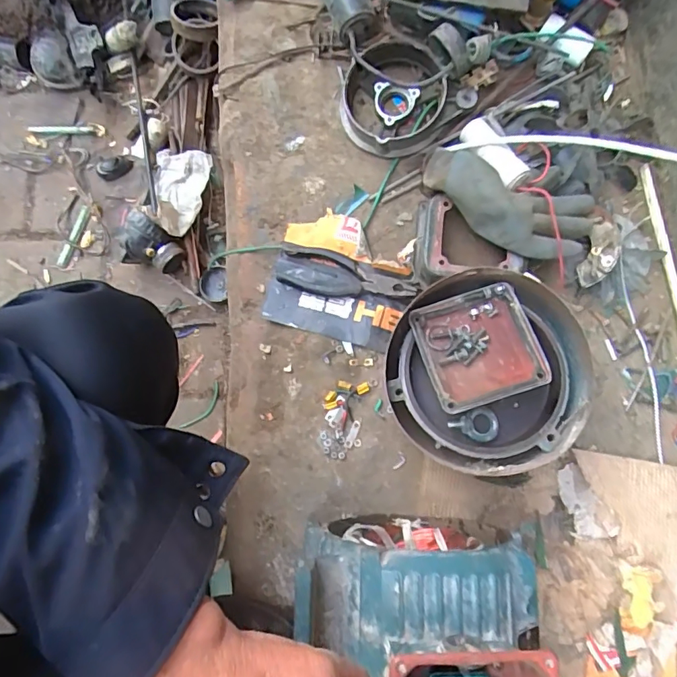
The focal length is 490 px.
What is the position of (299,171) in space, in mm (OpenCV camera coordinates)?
(-48, -209, 608)

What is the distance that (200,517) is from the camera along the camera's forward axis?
285mm

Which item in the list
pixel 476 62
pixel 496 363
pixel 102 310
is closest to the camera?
pixel 102 310

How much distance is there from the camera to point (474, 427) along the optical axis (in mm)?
484

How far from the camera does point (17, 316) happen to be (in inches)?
12.05

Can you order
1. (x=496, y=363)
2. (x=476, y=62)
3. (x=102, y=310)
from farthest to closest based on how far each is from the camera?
(x=476, y=62)
(x=496, y=363)
(x=102, y=310)

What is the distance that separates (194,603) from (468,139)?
53.3 centimetres

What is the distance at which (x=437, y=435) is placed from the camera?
48.2 centimetres

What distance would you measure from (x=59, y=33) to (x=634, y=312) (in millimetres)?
963

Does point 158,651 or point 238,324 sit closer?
point 158,651

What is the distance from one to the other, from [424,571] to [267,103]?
57.3 centimetres

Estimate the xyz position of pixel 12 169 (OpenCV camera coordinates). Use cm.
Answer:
(-55.1, -28.6, 82.4)

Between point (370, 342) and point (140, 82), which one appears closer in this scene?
point (370, 342)

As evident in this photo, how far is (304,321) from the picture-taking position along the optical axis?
58.1 cm

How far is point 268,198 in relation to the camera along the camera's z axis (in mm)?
627

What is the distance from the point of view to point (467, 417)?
48.4 cm

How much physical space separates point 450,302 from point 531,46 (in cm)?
33.0

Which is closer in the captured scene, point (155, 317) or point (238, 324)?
point (155, 317)

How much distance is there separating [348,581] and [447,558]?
0.262ft

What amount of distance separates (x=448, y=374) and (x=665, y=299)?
0.963ft

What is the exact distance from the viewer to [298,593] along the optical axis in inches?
13.35

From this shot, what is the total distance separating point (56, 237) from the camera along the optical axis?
78.7 centimetres

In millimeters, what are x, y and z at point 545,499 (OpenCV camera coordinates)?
(222, 173, 522)
